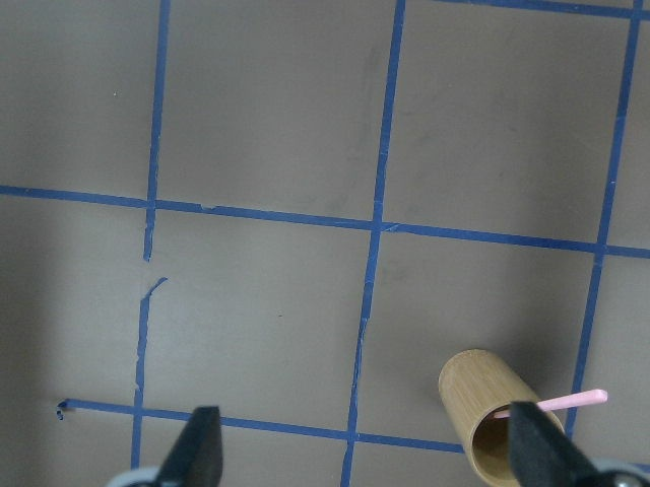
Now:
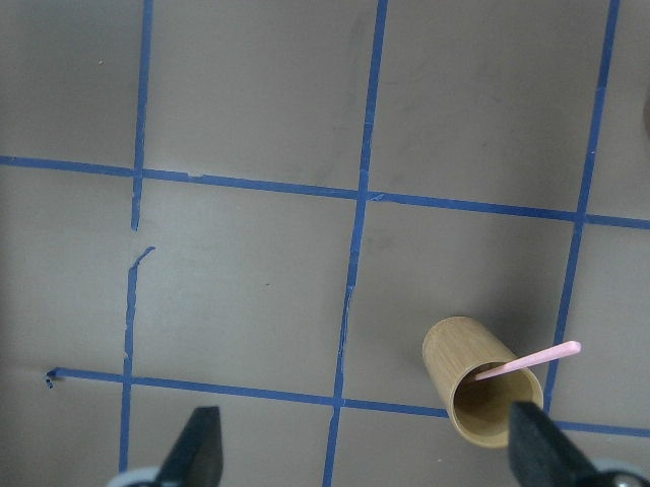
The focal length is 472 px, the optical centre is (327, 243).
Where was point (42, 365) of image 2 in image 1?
[53, 397]
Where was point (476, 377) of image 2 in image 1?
[495, 416]
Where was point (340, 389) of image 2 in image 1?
[354, 422]
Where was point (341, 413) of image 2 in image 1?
[355, 448]
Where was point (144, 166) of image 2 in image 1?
[158, 197]
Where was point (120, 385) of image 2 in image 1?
[130, 416]
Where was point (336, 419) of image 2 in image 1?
[350, 454]
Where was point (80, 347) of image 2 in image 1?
[91, 378]
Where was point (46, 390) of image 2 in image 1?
[56, 421]
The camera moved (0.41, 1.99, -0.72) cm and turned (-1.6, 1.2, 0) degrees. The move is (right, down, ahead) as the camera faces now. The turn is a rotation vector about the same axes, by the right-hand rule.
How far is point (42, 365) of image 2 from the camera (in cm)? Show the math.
In image 1: (53, 397)
Lens distortion: small
With the camera's turn undone = (53, 397) rotated by (1.6, -1.2, 0) degrees = (42, 384)
Parallax in y = 384 - 365 = 19 px
Pixels from centre = 384 - 243 = 141 px
Depth = (focal length * move down - pixels from centre * move ahead) / parallax = (472 * 1.99 - 141 * (-0.72)) / 19 = (939.28 - (-101.52)) / 19 = 1040.8 / 19 = 54.8 cm
